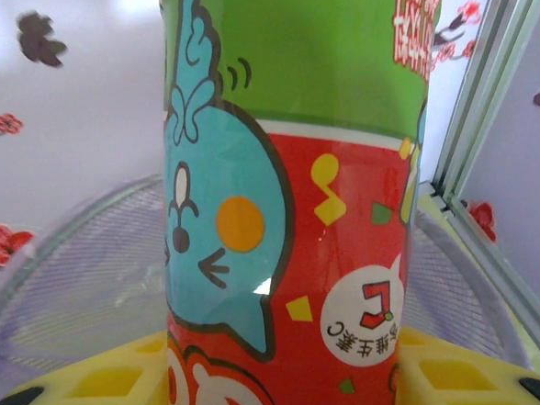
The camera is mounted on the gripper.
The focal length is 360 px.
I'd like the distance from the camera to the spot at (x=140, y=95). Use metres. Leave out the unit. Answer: 0.334
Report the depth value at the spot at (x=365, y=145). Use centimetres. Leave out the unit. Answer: 6.1
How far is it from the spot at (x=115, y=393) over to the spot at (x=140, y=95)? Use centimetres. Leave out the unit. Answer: 31.0
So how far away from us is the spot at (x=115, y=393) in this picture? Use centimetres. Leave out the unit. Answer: 7.2
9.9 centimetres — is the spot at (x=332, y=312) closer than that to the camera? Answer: yes
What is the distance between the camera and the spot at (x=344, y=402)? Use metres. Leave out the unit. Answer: 0.062
